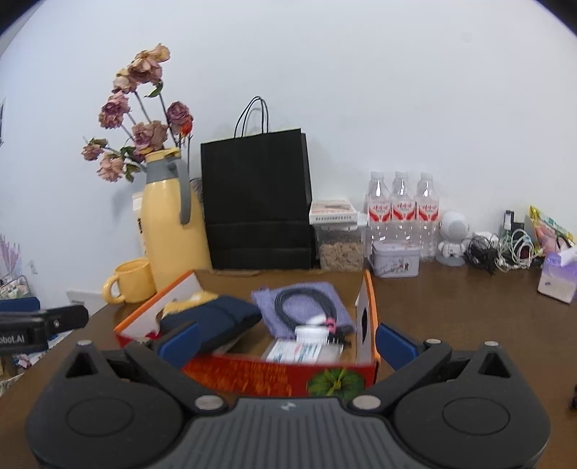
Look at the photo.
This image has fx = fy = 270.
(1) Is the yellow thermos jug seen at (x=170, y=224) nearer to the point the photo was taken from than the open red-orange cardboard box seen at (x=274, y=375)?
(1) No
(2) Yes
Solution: (1)
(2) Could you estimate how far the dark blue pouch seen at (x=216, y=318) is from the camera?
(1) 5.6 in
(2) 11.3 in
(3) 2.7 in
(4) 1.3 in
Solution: (2)
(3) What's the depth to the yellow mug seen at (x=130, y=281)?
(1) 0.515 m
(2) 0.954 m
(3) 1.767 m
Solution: (1)
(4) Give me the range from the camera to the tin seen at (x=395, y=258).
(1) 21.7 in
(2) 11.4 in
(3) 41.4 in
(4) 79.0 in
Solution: (1)
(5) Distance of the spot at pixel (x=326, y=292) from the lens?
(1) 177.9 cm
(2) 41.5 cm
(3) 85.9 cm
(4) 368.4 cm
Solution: (2)
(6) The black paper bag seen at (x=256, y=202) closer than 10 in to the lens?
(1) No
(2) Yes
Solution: (1)
